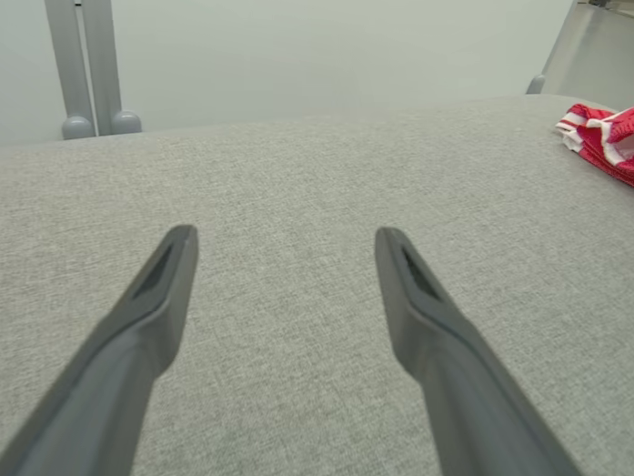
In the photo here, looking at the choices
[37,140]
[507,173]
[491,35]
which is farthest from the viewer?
[491,35]

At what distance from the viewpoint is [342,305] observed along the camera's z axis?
0.21 m

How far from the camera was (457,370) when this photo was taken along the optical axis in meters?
0.07

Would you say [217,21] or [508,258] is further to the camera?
[217,21]

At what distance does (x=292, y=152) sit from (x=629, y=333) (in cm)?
22.8

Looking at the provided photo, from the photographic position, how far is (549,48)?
1.03m

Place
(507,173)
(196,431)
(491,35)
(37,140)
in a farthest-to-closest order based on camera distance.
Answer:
(491,35) > (37,140) > (507,173) > (196,431)

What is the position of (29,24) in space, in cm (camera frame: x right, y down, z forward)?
(-35.0, -26.2, 49.3)

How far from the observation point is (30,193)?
244 millimetres

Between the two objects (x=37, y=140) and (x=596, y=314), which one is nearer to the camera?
(x=596, y=314)

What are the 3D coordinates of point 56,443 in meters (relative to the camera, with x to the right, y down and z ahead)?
(-0.035, 0.028, 0.057)

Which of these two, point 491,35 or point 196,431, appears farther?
point 491,35

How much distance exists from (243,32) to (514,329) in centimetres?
58.0

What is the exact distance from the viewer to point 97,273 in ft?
0.67

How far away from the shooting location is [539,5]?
3.060ft

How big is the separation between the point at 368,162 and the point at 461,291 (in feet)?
0.44

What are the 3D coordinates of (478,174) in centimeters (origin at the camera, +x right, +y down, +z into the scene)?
(11.8, -4.7, 33.9)

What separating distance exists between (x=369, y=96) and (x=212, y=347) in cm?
74.4

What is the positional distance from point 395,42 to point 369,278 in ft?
2.26

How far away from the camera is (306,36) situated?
69.8 cm

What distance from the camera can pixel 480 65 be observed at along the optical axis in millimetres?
954

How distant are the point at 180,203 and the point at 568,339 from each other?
0.21 m

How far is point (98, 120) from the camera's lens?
0.61m
